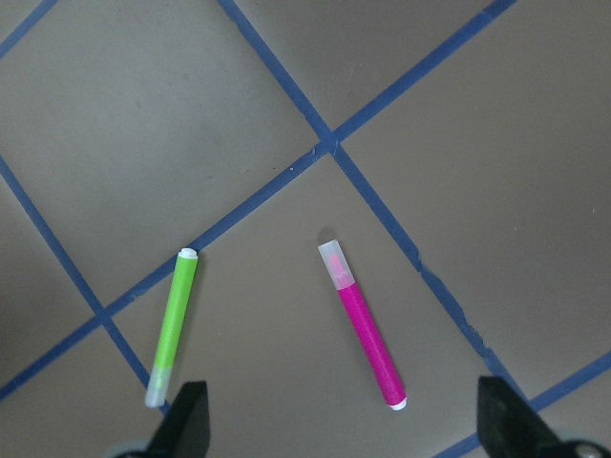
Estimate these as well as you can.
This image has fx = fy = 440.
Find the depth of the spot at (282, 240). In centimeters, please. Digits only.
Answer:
33.9
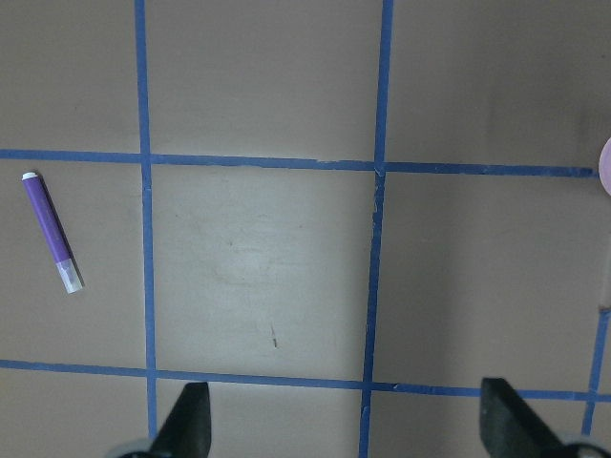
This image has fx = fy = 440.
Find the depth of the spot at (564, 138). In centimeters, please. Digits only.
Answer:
43.0
